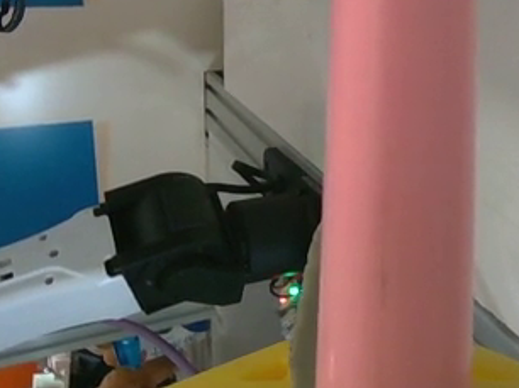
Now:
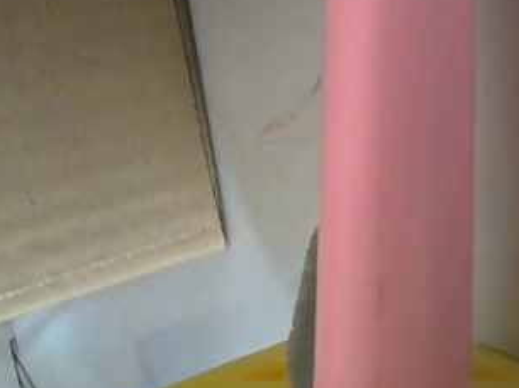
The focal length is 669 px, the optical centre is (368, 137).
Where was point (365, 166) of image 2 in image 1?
moved
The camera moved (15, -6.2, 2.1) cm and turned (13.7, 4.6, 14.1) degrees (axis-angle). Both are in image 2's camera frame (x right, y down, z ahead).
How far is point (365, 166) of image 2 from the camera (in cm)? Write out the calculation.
Same point in image 1: it moved, so can't triangulate
Depth ≈ 5.3 cm
